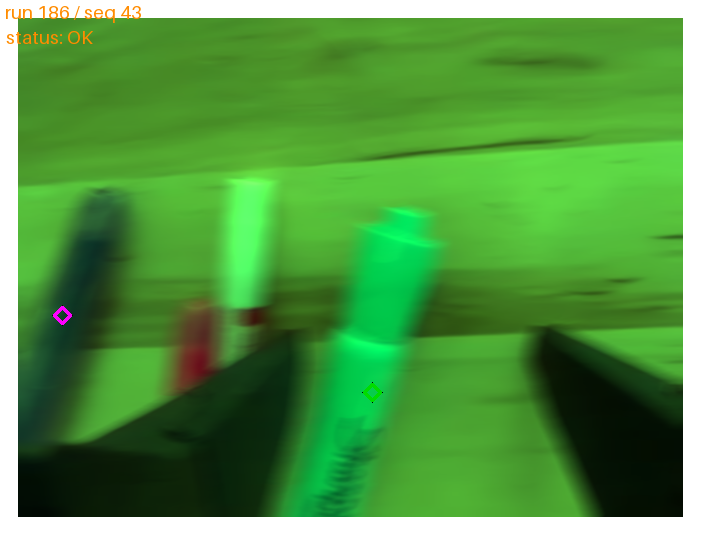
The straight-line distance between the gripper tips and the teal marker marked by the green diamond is 0.02 metres.
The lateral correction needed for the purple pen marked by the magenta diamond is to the left.
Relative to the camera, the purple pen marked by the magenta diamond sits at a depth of 0.11 metres.
